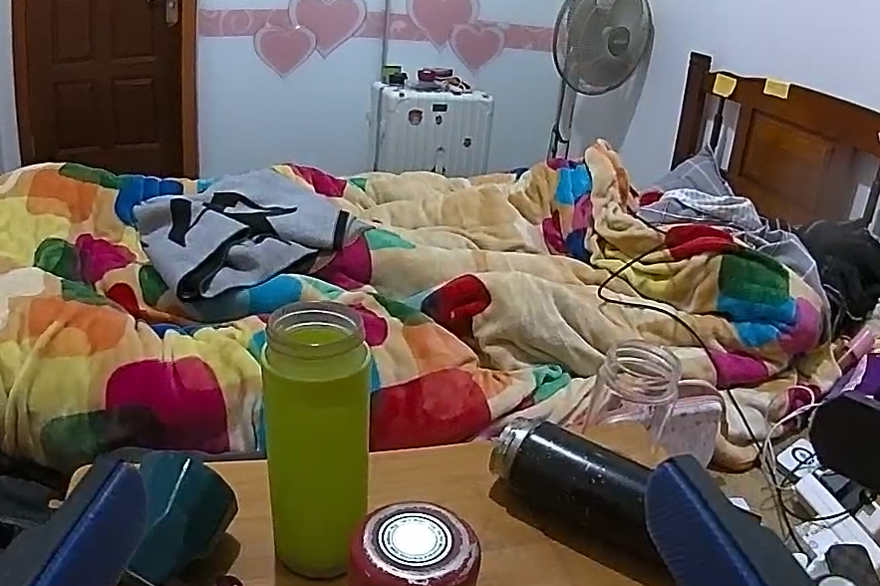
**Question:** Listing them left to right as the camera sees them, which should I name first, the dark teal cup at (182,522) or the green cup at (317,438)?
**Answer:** The dark teal cup

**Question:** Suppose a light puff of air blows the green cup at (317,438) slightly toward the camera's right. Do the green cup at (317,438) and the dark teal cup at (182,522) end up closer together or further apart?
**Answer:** Further apart

